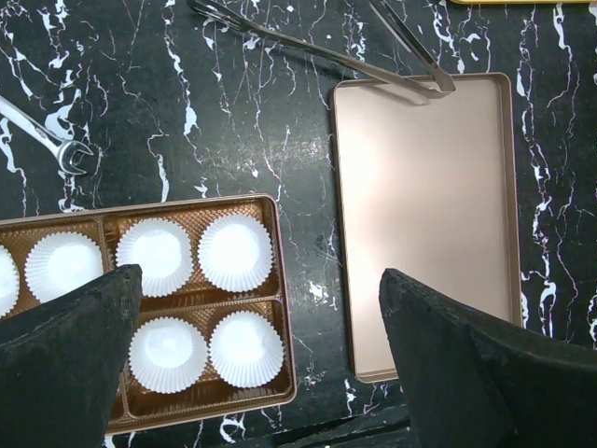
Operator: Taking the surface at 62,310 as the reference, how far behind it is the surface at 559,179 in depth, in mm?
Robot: around 398 mm
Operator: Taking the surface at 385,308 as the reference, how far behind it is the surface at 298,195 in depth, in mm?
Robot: around 282 mm
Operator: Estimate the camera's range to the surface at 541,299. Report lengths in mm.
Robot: around 495 mm
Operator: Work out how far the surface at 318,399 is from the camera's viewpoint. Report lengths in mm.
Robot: around 445 mm
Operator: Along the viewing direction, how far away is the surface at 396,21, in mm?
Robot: around 431 mm
